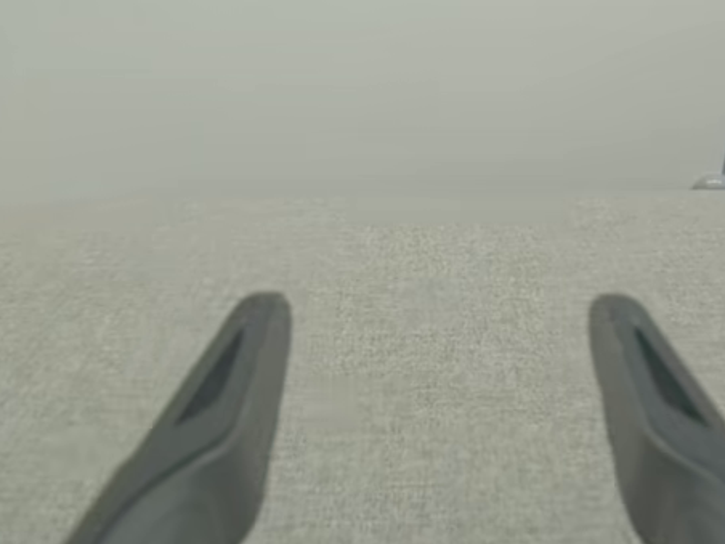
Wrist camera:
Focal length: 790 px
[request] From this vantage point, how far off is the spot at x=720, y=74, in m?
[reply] About 0.613m
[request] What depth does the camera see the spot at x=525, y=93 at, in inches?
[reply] About 25.3in
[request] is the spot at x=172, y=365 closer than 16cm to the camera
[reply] No
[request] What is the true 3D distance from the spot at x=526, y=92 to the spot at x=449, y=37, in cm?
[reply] About 7.9cm
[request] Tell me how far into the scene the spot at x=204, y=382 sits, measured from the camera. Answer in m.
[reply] About 0.091m
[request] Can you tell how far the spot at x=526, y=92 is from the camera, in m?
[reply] About 0.643m
